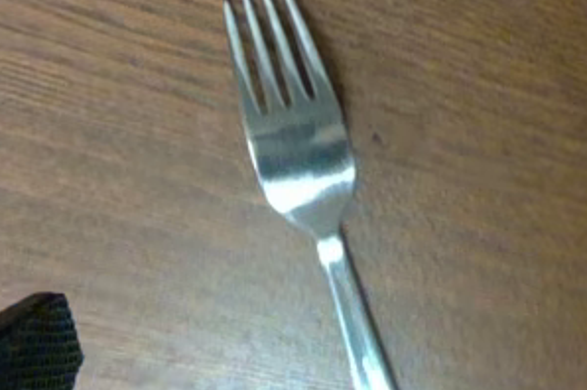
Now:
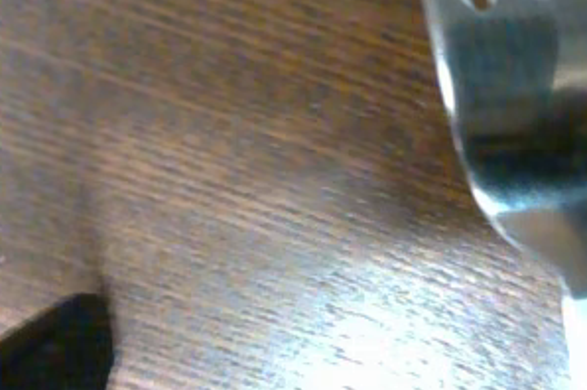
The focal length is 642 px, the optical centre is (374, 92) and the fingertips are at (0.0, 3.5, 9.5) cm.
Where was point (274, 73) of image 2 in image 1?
[170, 146]
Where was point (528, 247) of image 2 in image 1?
[290, 217]
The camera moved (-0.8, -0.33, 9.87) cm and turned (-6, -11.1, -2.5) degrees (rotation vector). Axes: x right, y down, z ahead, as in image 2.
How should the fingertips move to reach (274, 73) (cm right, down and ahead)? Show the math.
Same point in image 1: (170, 146)
Lens distortion: small
Corrected for the turn = (170, 146) rotated by (6, 11.1, 2.5) degrees = (300, 72)
Disparity in x = 300 − 274 = 26 px
Pixels from centre = 300 − 374 = -74 px
Depth = (focal length × move right − pixels from centre × move ahead) / disparity = (642 × (-0.8) − (-74) × 9.87) / 26 = (-513.6 − (-730.38)) / 26 = 216.78 / 26 = 8.3 cm
Right of the camera = (x − centre x) × depth / focal length = (274 − 374) × 8.3 / 642 = -1.3 cm
Down from the camera = (y − centre y) × depth / focal length = (73 − 92) × 8.3 / 642 = -0.2 cm
From the fingertips = (right, down, depth) − fingertips = (-1.3, -0.2, 8.3) − (0.0, 3.5, 9.5) = (-1.3, -3.7, -1.2) cm
If I closed now, would that point be between the fingertips? no
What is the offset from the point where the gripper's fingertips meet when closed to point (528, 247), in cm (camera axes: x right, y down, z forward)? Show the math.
Same point in image 1: (290, 217)
Lens distortion: small
Corrected for the turn = (290, 217) rotated by (6, 11.1, 2.5) degrees = (411, 147)
Disparity in x = 411 − 528 = -117 px
Pixels from centre = 411 − 374 = 37 px
Depth = (focal length × move right − pixels from centre × move ahead) / disparity = (642 × (-0.8) − 37 × 9.87) / (-117) = (-513.6 − 365.19) / (-117) = -878.79 / (-117) = 7.5 cm
Right of the camera = (x − centre x) × depth / focal length = (528 − 374) × 7.5 / 642 = 1.8 cm
Down from the camera = (y − centre y) × depth / focal length = (247 − 92) × 7.5 / 642 = 1.8 cm
From the fingertips = (right, down, depth) − fingertips = (1.8, 1.8, 7.5) − (0.0, 3.5, 9.5) = (1.8, -1.7, -2.0) cm
If I closed now, would that point be between the fingertips? no
